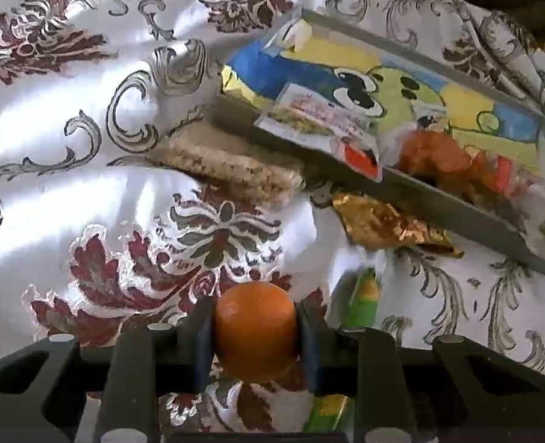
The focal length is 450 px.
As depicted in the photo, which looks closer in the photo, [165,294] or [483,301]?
[165,294]

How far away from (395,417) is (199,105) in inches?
13.69

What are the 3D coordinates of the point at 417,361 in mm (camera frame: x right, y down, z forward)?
(31, 30, 90)

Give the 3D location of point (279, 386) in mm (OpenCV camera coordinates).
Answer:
(4, 88, 228)

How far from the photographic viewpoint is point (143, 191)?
256 millimetres

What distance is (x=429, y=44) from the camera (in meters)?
0.60

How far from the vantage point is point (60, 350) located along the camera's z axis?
0.09m

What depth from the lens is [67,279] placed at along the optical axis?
0.21 m

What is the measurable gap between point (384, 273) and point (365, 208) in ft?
0.17

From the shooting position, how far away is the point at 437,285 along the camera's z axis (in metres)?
0.30

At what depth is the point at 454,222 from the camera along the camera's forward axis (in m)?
0.34

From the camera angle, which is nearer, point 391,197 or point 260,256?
point 260,256

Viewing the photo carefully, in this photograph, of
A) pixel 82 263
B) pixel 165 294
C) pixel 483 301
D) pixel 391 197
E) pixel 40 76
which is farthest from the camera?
pixel 391 197

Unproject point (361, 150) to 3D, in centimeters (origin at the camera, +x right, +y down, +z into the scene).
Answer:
(6.7, -5.3, 33.2)

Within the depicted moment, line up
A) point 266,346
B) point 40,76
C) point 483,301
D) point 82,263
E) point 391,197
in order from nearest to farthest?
point 266,346, point 82,263, point 40,76, point 483,301, point 391,197

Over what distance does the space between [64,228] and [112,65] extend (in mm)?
156

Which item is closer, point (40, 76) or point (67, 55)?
point (40, 76)

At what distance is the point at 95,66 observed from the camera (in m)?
0.30

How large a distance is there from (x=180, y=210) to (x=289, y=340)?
16.2 cm

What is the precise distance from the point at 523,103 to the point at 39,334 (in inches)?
22.33

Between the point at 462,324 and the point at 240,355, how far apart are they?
226mm

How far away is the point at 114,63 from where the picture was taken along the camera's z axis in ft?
1.03

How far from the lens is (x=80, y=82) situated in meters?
0.29
